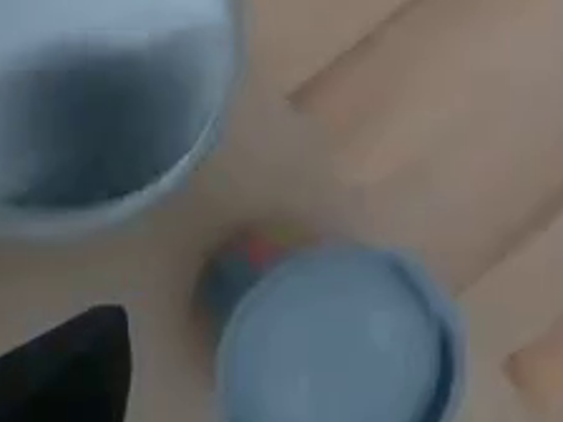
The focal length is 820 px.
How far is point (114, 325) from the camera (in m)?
0.101
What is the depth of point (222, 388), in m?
0.193
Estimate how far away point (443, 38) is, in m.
0.408
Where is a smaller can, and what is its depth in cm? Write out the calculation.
Position in the image: (335, 360)
Endpoints: (219, 360), (463, 360)
Span in the image = 463 − 219 = 244 px
Actual span ≈ 6.1 cm
Depth = focal length × actual span ÷ span in the image = 820 × 6.1 ÷ 244 = 20.5 cm
